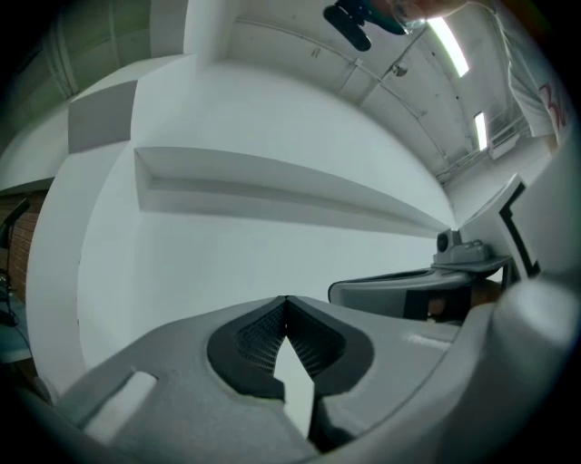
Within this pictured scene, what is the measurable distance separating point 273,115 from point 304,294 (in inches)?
29.99

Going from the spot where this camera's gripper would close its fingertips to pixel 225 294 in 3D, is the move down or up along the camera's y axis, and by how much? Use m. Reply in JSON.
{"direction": "down", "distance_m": 0.142}

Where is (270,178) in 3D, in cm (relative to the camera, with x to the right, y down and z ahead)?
(-7.6, -20.2, 49.8)

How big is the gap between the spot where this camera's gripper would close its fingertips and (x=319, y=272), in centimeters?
42.8

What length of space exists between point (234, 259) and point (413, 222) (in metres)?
1.421

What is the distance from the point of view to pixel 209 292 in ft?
1.186

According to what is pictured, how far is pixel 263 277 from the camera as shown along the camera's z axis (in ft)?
1.425

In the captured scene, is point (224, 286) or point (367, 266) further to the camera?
point (367, 266)

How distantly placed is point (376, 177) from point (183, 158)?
33.82 inches

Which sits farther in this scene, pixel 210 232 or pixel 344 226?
pixel 344 226

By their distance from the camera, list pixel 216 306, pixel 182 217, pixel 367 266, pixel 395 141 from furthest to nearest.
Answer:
pixel 395 141 → pixel 367 266 → pixel 182 217 → pixel 216 306

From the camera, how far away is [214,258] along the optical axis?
40.0 centimetres

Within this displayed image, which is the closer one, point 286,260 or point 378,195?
point 286,260

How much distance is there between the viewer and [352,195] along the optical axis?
63.1 cm

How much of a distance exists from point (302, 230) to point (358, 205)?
0.411 meters

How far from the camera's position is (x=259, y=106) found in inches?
19.86

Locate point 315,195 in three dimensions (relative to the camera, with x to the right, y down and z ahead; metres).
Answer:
(0.119, -0.169, 0.627)

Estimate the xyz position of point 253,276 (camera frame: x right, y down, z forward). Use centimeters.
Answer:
(-11.8, 15.0, 42.5)

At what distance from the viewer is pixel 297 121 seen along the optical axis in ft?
1.815

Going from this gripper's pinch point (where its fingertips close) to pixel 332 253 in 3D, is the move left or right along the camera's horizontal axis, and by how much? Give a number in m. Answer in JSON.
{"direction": "right", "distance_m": 0.172}

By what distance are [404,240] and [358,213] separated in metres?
0.492

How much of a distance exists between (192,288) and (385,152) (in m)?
1.465

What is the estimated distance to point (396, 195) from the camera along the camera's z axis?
0.672 meters

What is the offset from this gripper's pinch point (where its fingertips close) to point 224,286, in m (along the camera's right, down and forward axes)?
(-0.210, 0.120, 0.273)

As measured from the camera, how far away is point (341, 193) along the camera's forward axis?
61.4cm

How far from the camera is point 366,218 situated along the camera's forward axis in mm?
721

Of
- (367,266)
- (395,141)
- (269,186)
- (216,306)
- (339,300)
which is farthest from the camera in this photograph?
(395,141)
